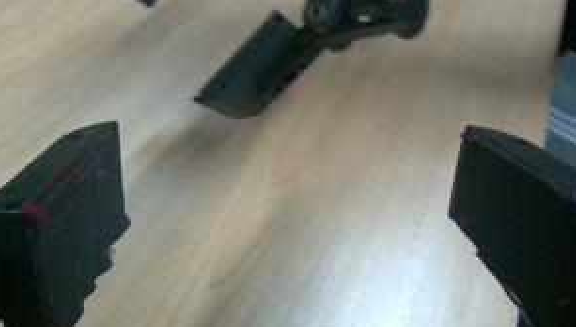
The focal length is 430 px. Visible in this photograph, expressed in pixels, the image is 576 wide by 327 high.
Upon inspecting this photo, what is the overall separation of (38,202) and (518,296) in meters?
0.087

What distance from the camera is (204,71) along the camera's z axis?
242 millimetres

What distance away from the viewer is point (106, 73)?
0.224 metres

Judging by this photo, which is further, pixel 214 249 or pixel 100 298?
pixel 214 249

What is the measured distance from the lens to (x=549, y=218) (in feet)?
0.253

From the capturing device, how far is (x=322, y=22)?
0.408 feet

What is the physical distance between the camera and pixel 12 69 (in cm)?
21.1

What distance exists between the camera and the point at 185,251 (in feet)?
0.600

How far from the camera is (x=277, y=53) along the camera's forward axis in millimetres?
133

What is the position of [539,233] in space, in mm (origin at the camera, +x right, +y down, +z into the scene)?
(44, 12, 80)

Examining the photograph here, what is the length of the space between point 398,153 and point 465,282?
0.237 feet

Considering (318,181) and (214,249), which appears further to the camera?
(318,181)

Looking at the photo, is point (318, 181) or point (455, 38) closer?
point (318, 181)

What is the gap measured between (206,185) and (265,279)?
52mm

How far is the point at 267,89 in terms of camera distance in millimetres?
138

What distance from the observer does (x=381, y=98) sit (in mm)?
262

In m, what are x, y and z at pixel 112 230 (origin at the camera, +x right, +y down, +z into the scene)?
(-0.038, 0.015, 0.090)

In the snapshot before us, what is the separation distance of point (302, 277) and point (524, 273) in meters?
0.116

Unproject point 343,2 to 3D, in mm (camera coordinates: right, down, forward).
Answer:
(17, -48, 127)

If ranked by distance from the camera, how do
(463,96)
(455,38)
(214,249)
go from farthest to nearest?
(455,38), (463,96), (214,249)

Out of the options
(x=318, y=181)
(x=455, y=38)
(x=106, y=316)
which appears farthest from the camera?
(x=455, y=38)
